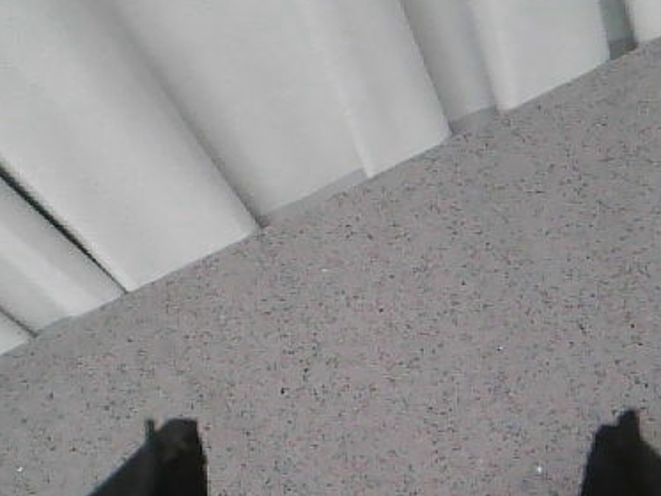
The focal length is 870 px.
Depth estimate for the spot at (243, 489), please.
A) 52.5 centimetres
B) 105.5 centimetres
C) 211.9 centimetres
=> A
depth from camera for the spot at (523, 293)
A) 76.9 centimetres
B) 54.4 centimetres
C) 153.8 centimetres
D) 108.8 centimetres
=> B
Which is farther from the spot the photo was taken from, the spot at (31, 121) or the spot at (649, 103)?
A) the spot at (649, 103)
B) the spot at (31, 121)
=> A
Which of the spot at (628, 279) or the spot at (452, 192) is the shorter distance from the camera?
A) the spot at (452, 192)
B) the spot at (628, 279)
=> B
